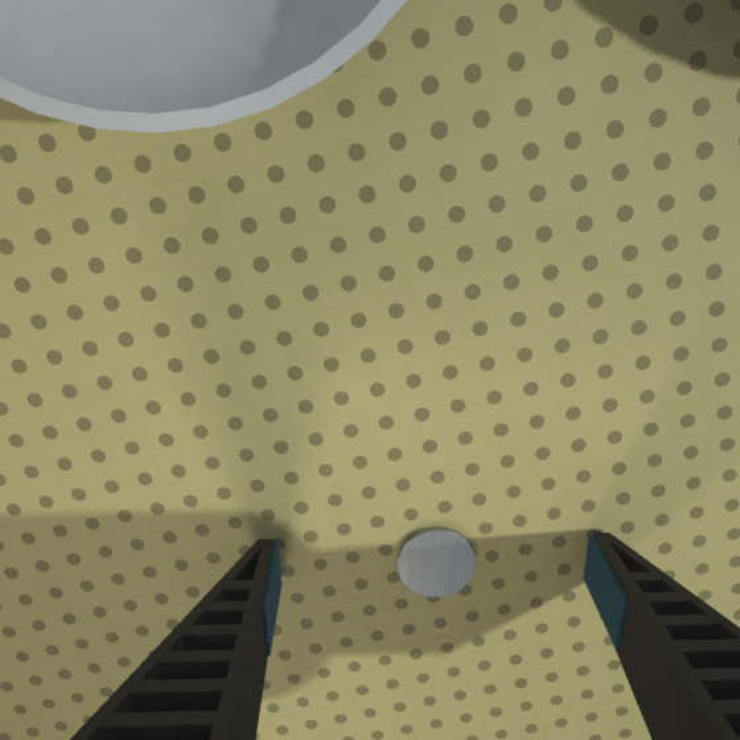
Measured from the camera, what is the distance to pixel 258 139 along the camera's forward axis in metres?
0.144

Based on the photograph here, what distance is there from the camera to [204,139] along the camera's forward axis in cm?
14.4

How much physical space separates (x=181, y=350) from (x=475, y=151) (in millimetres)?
82

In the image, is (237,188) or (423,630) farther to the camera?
(423,630)

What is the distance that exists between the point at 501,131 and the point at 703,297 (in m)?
0.062

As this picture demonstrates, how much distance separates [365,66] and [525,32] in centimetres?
3.3

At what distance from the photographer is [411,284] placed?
0.508ft

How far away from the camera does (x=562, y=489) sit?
174mm

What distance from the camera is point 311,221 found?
0.491 feet

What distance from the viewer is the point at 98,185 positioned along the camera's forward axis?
0.147m

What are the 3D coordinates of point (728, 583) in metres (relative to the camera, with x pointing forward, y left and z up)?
(0.184, -0.099, -0.059)

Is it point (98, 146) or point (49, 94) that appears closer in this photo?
point (49, 94)

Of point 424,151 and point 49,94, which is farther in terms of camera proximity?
point 424,151

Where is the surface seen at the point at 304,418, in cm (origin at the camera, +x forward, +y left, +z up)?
(16.6, 1.6, -1.2)

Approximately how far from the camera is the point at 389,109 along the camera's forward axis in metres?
0.142

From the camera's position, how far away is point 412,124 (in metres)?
0.143

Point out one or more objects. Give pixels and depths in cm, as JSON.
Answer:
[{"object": "coin", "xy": [436, 562], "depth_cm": 17.9}]

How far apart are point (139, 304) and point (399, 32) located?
0.083m
